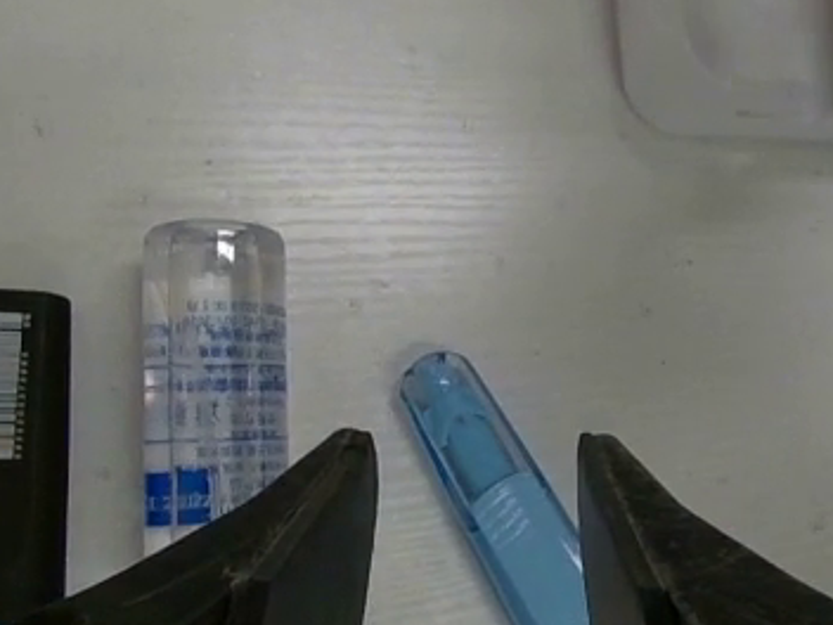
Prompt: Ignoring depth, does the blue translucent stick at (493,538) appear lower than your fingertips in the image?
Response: Yes.

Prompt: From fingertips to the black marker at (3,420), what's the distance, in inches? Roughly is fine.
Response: I estimate 5 in.

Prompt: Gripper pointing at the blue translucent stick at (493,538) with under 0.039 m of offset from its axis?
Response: No.

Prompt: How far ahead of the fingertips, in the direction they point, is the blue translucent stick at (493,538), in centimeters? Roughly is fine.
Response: Roughly 3 cm ahead of the tips.

